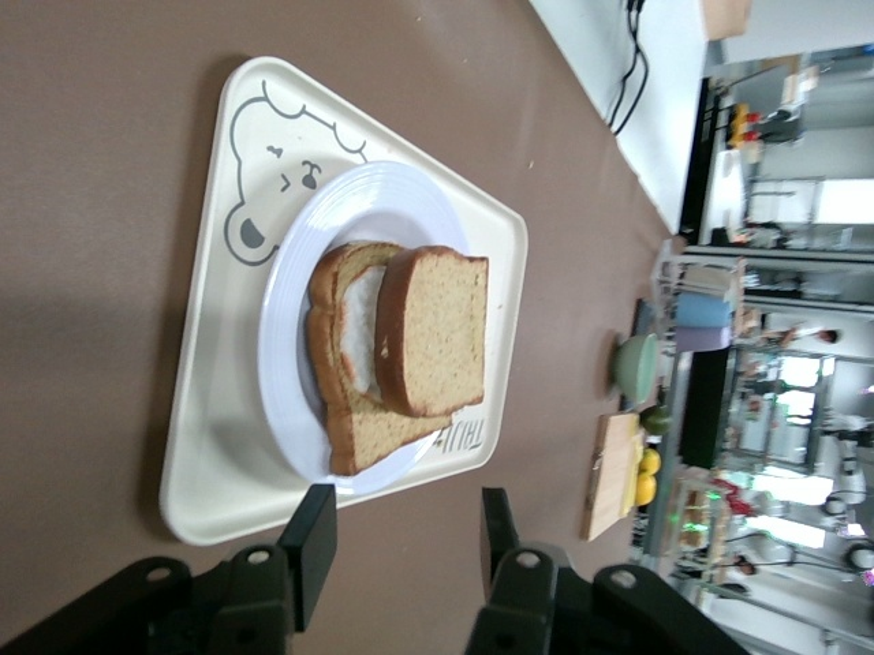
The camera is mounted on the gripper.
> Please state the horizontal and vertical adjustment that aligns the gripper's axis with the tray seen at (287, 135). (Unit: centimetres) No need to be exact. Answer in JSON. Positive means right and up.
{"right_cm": -8, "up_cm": 16}
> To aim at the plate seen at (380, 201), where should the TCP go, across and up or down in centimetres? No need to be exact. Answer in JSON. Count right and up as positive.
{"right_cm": -3, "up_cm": 13}
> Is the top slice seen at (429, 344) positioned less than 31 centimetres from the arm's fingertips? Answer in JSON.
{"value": true}
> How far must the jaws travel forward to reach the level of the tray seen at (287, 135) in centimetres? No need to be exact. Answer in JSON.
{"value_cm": 16}
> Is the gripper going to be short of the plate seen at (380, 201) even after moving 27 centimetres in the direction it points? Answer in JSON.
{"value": false}
